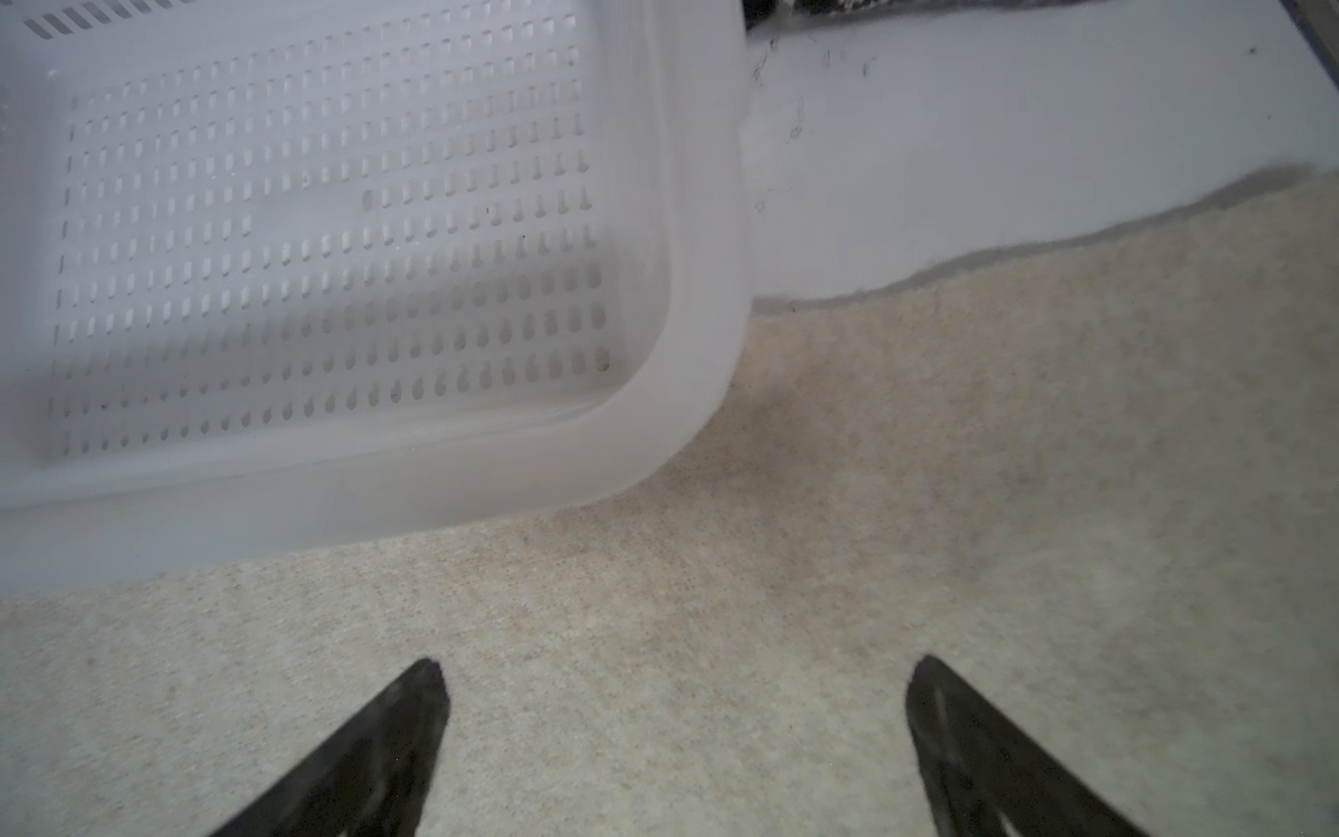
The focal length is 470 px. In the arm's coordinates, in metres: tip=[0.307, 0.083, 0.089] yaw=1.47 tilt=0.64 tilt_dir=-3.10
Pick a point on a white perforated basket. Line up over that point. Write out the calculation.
White perforated basket: pixel (374, 268)
Where the gripper would land: (691, 601)
Gap right in the picture: about -0.136 m
Gap up in the picture: about 0.126 m
Picture right, in the arm's axes = (cos(yaw), sin(yaw)) = (cos(1.47), sin(1.47)) = (0.101, 0.995)
Picture up, in the arm's axes = (-sin(yaw), cos(yaw)) = (-0.995, 0.101)
Move = gap right * picture right + gap up * picture up = -0.136 * (0.101, 0.995) + 0.126 * (-0.995, 0.101) = (-0.139, -0.123) m
Target = tip + move = (0.307, 0.083) + (-0.139, -0.123) = (0.168, -0.040) m
Length of the move = sqrt((-0.139)^2 + (-0.123)^2) = 0.186 m
Already lined up (within 0.02 m)? 0.186 >= 0.02, so no
